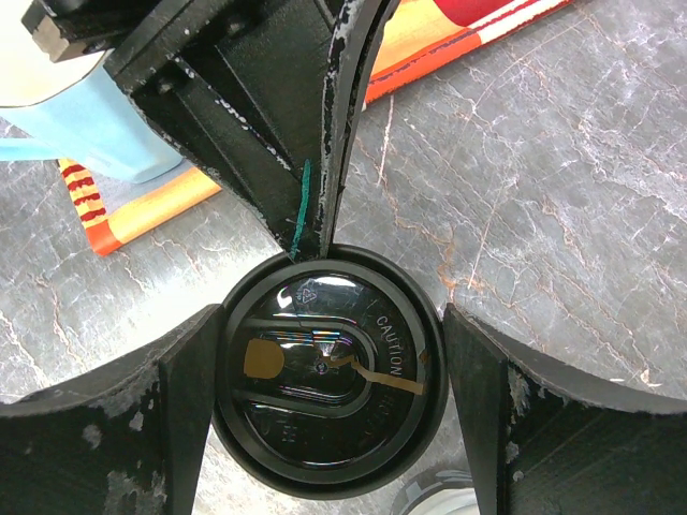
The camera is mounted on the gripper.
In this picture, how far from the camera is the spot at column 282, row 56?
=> 4.4 in.
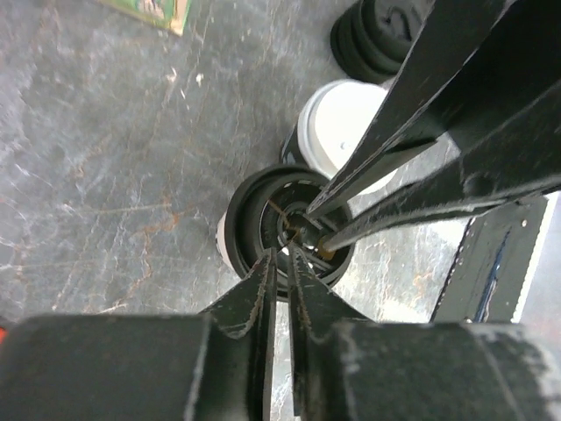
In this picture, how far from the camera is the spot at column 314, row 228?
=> 8.4 in.
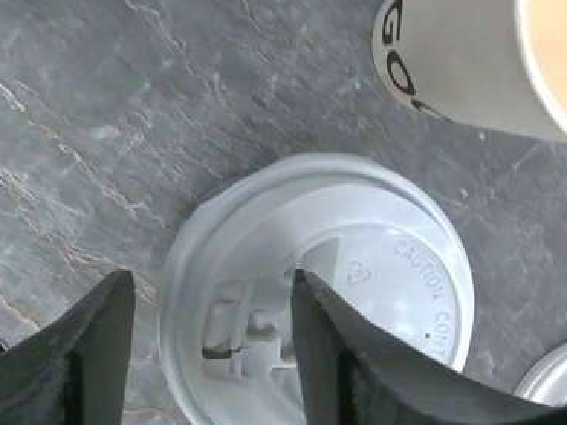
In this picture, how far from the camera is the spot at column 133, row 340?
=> 9.7 in.
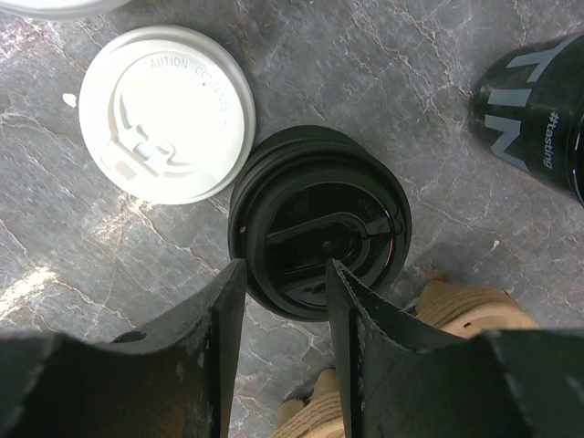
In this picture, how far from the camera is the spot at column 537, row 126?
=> 6.1 in.
